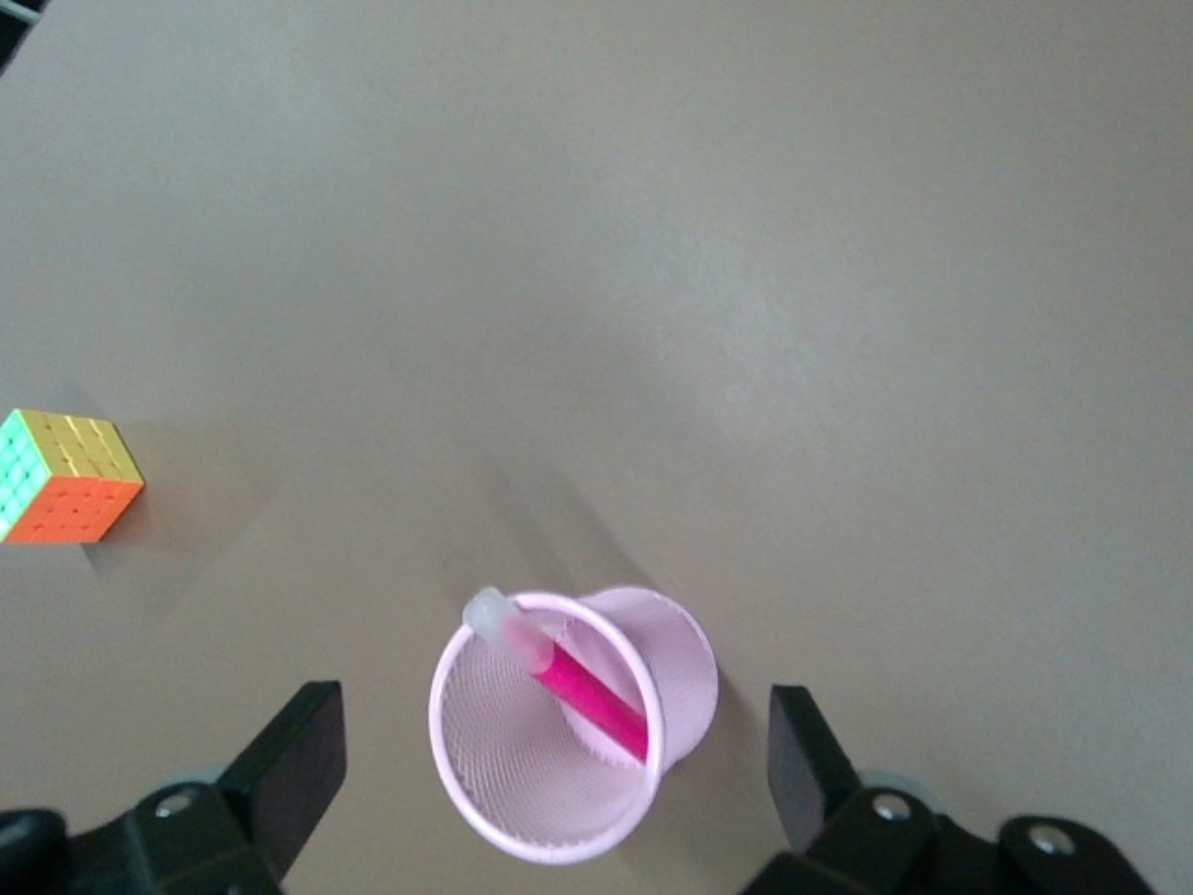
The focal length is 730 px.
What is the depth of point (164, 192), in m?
0.490
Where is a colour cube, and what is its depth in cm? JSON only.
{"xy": [66, 478], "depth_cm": 42.5}
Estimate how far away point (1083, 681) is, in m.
0.263
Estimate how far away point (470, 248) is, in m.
0.388
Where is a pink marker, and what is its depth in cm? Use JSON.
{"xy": [595, 690], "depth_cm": 27.6}
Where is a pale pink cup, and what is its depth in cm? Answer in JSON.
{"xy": [683, 659], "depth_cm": 29.9}
